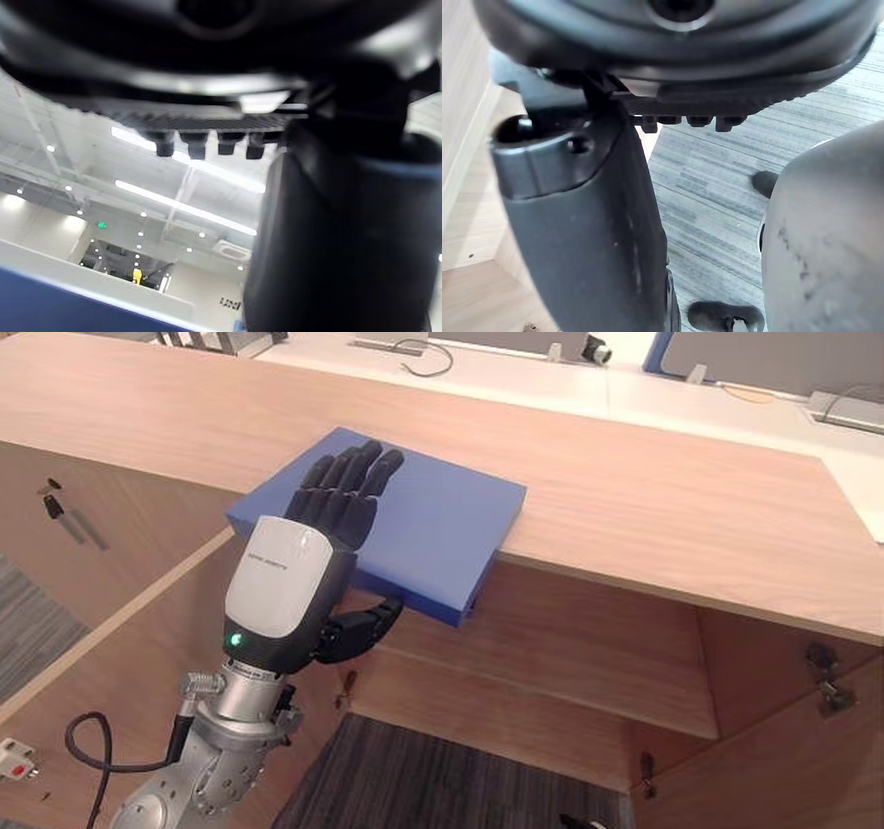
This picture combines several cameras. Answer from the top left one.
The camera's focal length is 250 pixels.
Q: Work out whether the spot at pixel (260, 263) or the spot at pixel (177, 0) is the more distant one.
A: spot at pixel (260, 263)
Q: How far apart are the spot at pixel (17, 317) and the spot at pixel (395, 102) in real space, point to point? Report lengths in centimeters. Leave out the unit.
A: 14.2
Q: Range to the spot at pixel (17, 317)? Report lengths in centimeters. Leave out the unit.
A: 9.4
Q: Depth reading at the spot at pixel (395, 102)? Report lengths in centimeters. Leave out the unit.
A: 5.2
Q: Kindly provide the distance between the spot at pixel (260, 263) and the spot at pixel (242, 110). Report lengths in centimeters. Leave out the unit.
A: 3.9
